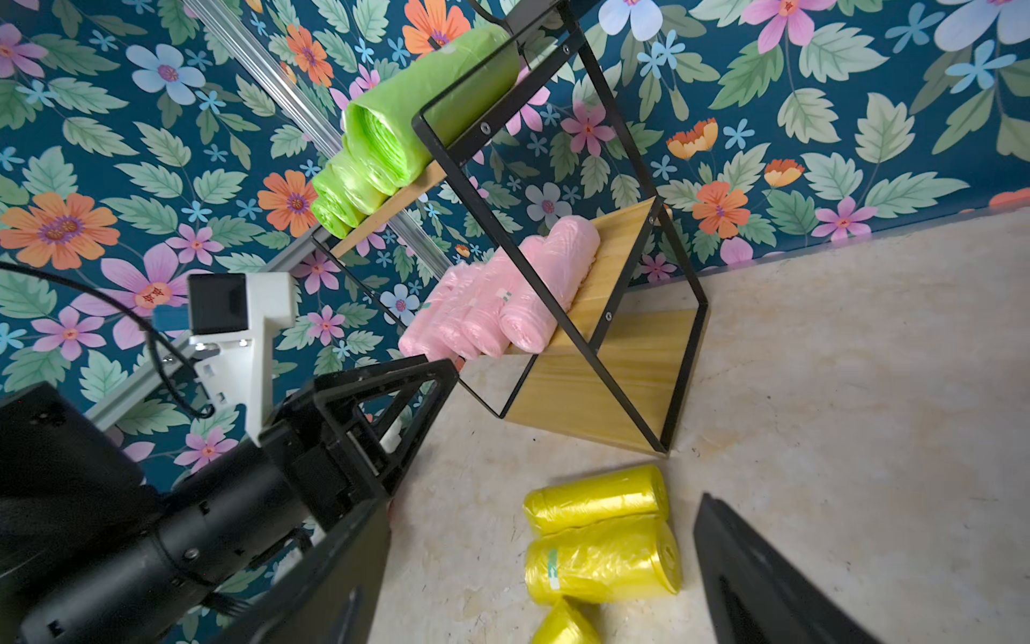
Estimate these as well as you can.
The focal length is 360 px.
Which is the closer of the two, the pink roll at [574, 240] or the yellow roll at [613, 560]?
The yellow roll
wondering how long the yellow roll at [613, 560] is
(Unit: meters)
Around 0.138 metres
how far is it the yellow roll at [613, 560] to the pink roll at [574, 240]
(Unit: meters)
Around 0.266 metres
